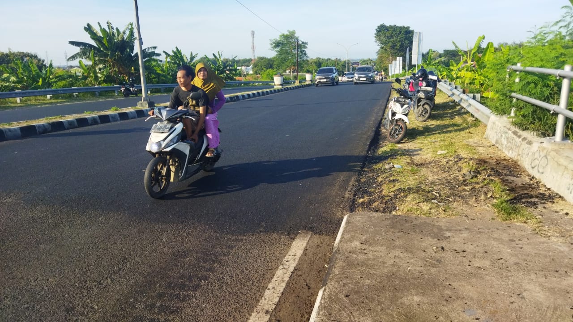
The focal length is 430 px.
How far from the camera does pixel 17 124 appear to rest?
9.85 m

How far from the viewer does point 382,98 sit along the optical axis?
19078 millimetres

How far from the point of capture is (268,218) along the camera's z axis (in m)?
4.05

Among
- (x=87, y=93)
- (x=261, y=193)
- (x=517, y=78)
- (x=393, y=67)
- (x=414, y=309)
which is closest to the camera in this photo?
(x=414, y=309)

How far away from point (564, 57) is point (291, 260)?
174 inches

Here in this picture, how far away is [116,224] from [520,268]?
3276 millimetres

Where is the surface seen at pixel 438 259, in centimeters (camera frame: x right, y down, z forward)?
(103, 67, 290)

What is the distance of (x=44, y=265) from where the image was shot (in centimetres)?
309

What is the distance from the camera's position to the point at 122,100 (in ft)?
61.8

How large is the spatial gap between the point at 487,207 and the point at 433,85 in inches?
275

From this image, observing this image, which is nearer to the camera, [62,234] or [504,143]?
[62,234]

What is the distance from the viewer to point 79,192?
4.89 meters

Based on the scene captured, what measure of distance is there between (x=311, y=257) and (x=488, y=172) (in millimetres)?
2894

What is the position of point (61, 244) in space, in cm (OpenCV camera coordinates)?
(-183, 68, 347)

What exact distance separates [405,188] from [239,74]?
36.4 metres

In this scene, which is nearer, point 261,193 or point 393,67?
point 261,193

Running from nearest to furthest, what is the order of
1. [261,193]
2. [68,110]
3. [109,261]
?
[109,261] → [261,193] → [68,110]

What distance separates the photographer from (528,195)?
4145 mm

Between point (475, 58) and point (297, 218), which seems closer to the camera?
point (297, 218)

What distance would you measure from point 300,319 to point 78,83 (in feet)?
81.0

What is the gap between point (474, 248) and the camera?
9.95 feet

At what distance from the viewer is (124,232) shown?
12.3ft

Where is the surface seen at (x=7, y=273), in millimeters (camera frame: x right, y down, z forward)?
(-1945, 785, 2980)
